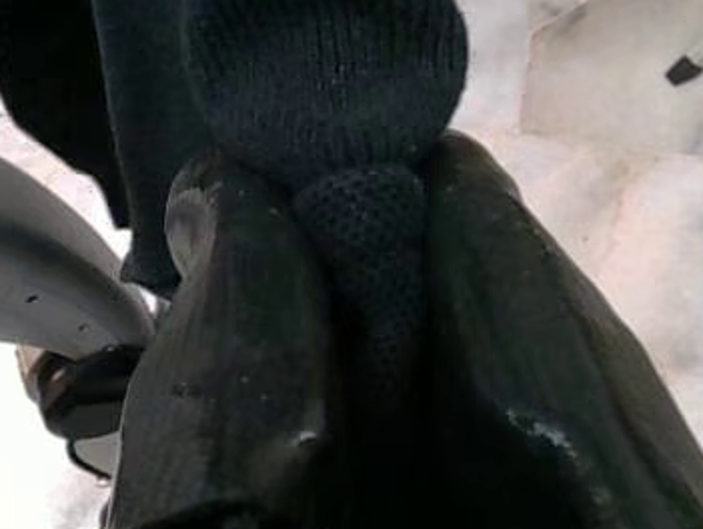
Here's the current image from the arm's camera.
is the point at (63, 231) nearer to camera compared to the point at (357, 25)
Yes or no? -> no
Which is farther away in this picture, the point at (15, 329) or the point at (139, 407)? -> point at (15, 329)
What is the Euclidean distance between the point at (559, 277) and the point at (15, 329), in centimetres? -> 40
At what distance from the camera does the point at (559, 277) appear, in centimetres? -> 7
how far between the point at (105, 23) and the point at (357, 25)
Answer in centimetres. -> 5
Which one's further back, the point at (321, 27) or the point at (105, 23)? -> point at (105, 23)
